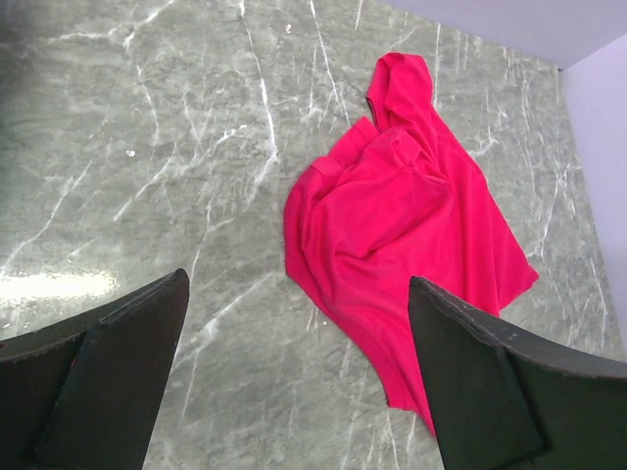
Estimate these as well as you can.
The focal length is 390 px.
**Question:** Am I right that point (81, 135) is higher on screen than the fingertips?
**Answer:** yes

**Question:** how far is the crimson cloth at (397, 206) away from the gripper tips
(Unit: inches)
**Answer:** 12.8

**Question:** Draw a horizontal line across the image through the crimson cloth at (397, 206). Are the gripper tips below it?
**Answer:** yes

